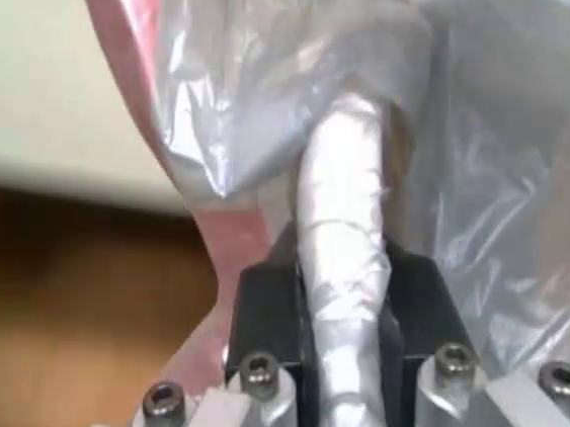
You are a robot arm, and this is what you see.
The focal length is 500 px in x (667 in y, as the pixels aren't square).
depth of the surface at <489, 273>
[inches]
6.4 in

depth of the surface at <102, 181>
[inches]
12.2 in

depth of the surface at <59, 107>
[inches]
11.3 in

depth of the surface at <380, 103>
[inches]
5.0 in

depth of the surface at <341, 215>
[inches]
4.5 in

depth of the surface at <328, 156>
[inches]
4.8 in

